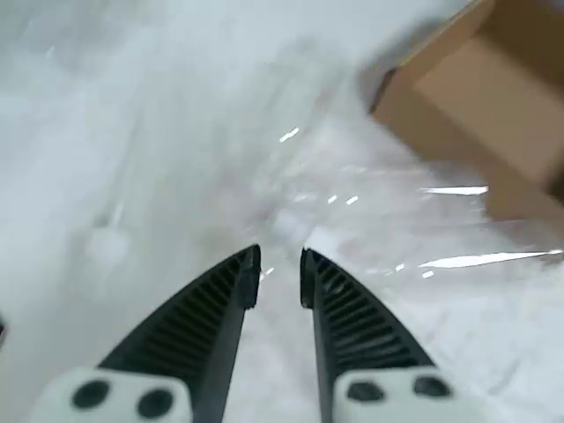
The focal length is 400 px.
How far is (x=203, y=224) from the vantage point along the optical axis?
0.814 feet

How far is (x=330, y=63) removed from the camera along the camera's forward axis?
0.33 m

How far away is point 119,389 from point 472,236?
10.24 inches

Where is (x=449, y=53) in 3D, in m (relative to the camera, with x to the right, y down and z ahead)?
(0.144, -0.142, 0.359)

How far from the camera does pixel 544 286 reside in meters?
0.27

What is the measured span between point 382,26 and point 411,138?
13.1cm

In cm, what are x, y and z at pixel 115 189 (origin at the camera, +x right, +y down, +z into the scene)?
(-10.9, -1.4, 24.9)

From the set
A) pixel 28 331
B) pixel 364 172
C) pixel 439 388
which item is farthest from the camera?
pixel 364 172

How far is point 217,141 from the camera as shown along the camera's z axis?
0.911 feet

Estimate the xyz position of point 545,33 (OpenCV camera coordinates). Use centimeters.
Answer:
(21.7, -15.2, 33.6)

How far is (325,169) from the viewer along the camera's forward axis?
0.926 feet

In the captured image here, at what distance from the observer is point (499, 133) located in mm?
333

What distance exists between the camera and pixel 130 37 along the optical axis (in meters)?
0.31

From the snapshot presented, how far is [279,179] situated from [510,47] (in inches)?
10.14

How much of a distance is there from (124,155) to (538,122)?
337 millimetres

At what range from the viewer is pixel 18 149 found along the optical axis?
0.822ft

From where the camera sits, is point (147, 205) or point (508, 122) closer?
point (147, 205)

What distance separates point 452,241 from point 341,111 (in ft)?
0.41

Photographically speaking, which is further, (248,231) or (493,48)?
(493,48)

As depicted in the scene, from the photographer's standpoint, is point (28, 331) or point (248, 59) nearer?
point (28, 331)

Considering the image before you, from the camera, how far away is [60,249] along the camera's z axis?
8.99 inches

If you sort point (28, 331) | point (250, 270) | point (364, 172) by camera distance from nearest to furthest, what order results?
point (250, 270), point (28, 331), point (364, 172)

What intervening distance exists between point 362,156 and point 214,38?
0.504ft
